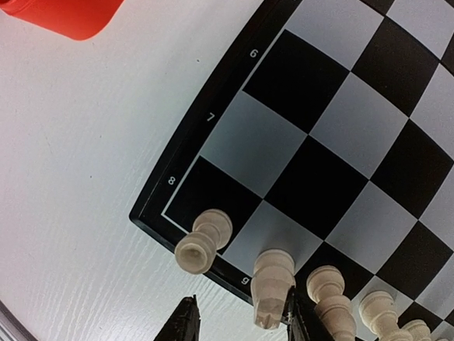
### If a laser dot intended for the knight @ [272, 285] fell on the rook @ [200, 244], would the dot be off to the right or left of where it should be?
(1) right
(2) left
2

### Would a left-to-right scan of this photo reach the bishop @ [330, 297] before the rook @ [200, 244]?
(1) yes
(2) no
2

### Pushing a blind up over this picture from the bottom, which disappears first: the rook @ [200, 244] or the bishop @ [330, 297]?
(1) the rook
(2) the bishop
2

